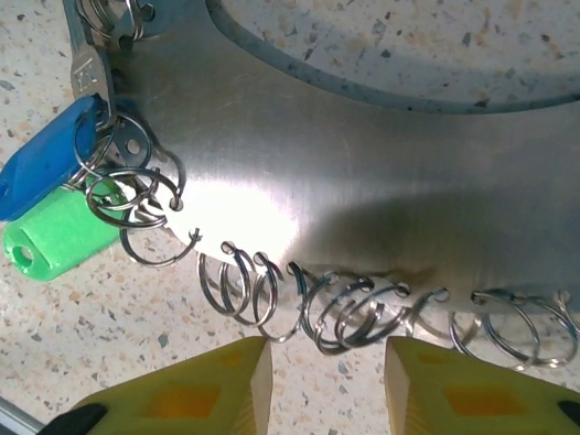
The gap between the jaw tips and the green key is about 8.9 cm.
